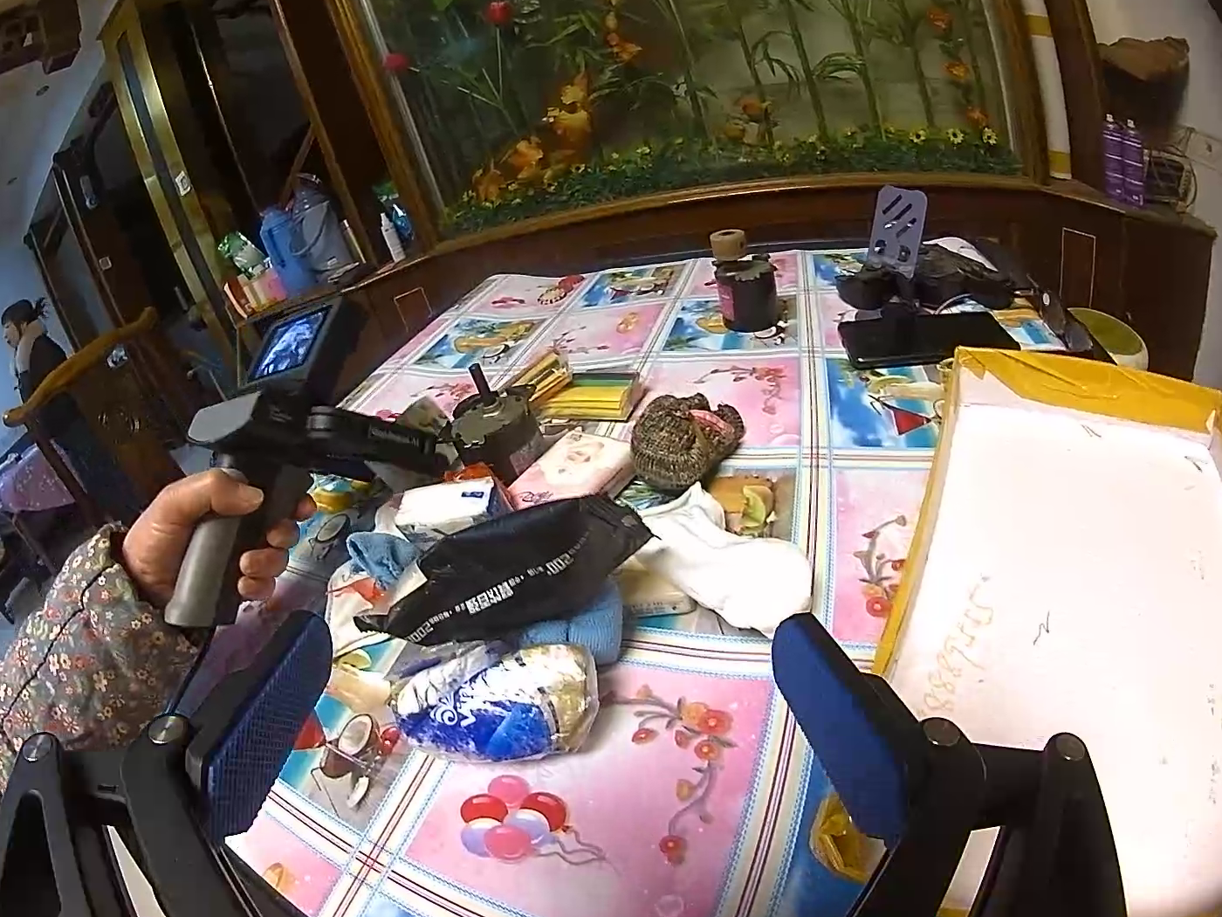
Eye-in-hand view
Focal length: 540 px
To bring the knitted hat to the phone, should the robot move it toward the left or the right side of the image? right
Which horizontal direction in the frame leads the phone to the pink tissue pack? left
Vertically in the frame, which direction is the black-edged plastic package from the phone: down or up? down
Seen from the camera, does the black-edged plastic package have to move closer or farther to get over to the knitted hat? farther
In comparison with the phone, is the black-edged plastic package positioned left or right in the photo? left
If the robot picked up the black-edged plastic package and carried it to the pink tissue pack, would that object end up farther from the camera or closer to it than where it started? farther
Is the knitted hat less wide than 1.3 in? No
